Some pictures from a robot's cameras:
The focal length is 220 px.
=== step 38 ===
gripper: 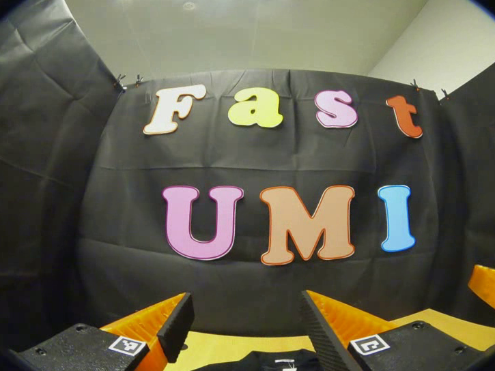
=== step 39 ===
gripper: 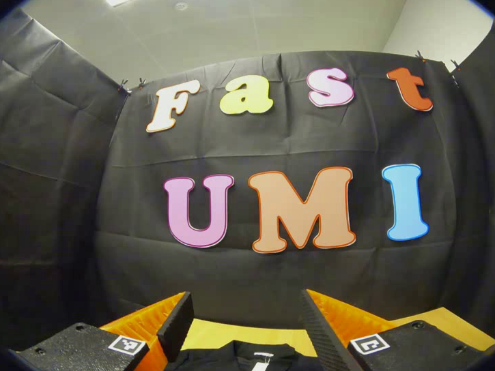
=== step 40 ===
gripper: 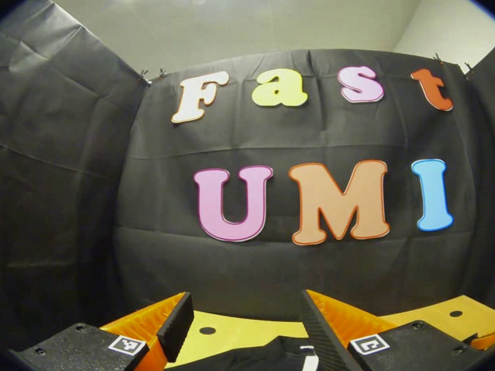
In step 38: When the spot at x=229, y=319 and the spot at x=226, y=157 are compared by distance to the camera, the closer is the spot at x=229, y=319.
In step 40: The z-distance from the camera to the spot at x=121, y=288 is 30.3 in.
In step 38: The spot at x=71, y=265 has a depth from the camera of 25.0 in.
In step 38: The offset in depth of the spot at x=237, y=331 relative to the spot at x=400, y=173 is -4.1 in.
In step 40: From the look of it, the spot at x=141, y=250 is 30.8 in from the camera.
